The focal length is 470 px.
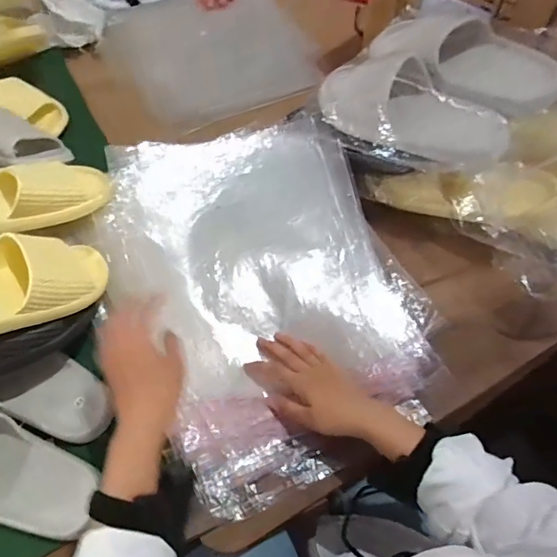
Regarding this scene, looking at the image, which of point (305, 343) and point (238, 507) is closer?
point (238, 507)

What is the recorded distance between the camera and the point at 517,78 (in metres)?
0.61

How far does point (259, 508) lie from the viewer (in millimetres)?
505

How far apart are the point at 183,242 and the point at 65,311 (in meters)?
0.17

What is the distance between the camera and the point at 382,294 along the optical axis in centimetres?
58.3

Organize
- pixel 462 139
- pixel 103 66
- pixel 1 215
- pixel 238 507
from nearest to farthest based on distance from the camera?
pixel 238 507 → pixel 1 215 → pixel 462 139 → pixel 103 66

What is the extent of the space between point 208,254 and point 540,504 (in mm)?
433

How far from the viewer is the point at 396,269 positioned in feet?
1.99

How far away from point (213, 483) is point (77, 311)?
253mm

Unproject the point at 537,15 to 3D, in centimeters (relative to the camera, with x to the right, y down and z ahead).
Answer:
(31.7, -32.2, 65.2)

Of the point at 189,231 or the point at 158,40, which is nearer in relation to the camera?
the point at 189,231

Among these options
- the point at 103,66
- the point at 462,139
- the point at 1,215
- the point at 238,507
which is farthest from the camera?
the point at 103,66

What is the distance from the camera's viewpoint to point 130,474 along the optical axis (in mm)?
377

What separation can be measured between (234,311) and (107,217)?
0.674 ft

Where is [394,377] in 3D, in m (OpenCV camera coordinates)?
(0.134, 0.117, 0.556)

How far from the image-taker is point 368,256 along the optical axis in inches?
23.57

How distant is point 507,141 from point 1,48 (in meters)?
0.79

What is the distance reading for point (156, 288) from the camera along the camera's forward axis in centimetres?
55.5

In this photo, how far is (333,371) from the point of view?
0.54 meters

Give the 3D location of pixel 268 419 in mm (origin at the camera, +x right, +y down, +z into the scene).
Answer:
(-12, 164, 528)

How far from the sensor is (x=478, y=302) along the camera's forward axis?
2.064 feet

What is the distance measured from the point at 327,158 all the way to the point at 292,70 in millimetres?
327

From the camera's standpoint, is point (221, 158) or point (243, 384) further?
point (221, 158)
